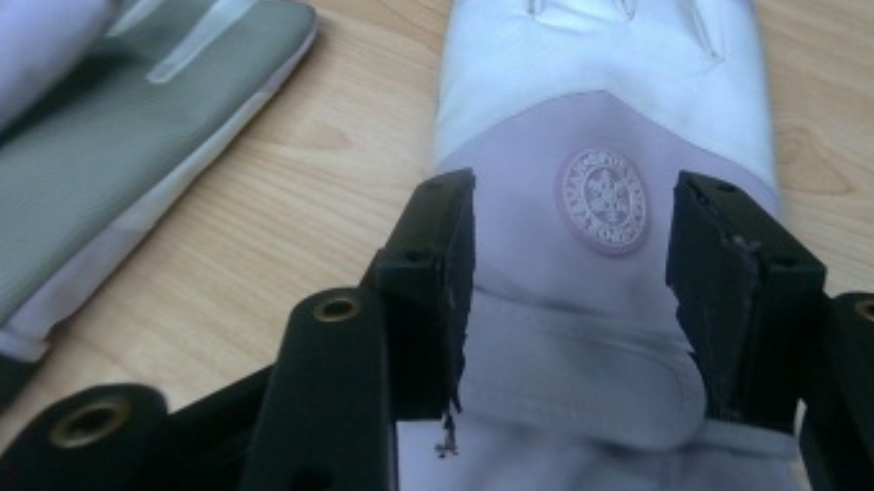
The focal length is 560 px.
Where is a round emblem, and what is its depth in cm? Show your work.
Pixel: (605, 201)
Edges: (561, 201), (643, 201)
Span in the image = 643 - 561 = 82 px
Real span ≈ 1.9 cm
Depth = focal length · real span / span in the image = 560 · 1.9 / 82 = 13.0 cm
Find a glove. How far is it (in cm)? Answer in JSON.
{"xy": [168, 39], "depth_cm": 19.8}
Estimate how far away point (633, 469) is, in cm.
10.1
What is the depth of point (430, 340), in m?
0.07
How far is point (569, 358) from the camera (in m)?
0.11
